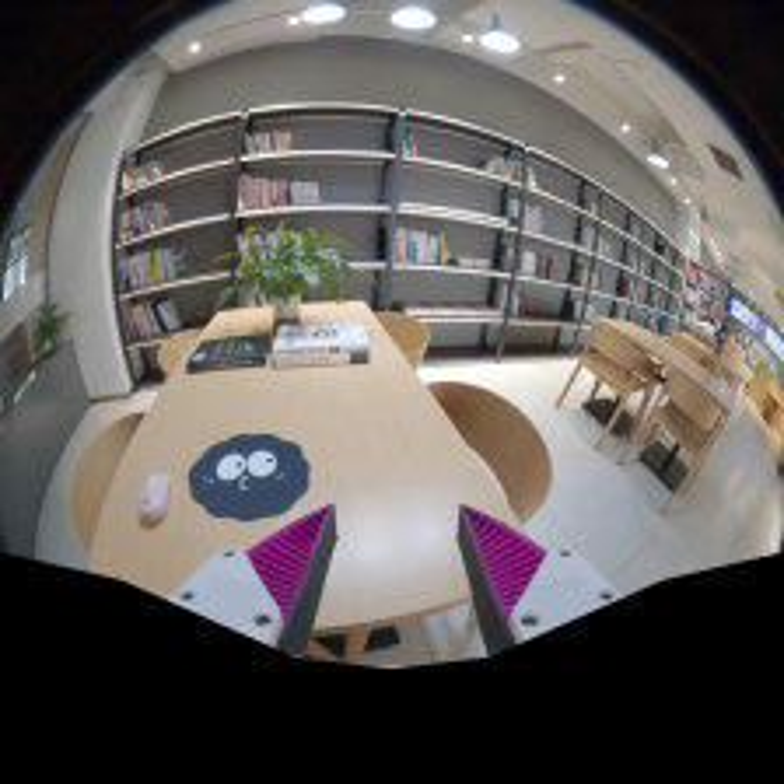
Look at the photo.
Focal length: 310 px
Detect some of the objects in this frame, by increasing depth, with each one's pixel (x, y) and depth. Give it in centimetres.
pink computer mouse: [155, 491], 35.4 cm
black mouse pad: [243, 477], 45.4 cm
wooden chair: [495, 428], 75.4 cm
black book: [246, 351], 80.2 cm
white book: [330, 337], 86.3 cm
wooden chair: [173, 351], 99.8 cm
wooden chair: [411, 337], 126.3 cm
wooden chair: [614, 362], 188.9 cm
metal bookshelf: [624, 264], 289.3 cm

